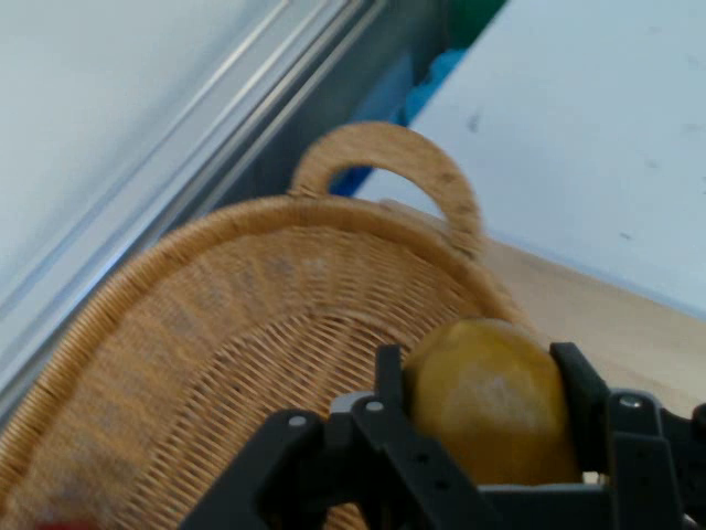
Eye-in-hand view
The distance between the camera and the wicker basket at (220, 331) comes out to 42 cm.
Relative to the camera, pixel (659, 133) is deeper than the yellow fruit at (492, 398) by 31 cm.
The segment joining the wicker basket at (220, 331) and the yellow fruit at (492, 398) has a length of 29 cm.
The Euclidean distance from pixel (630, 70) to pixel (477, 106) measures 11 cm.
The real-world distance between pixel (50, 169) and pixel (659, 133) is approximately 44 cm.
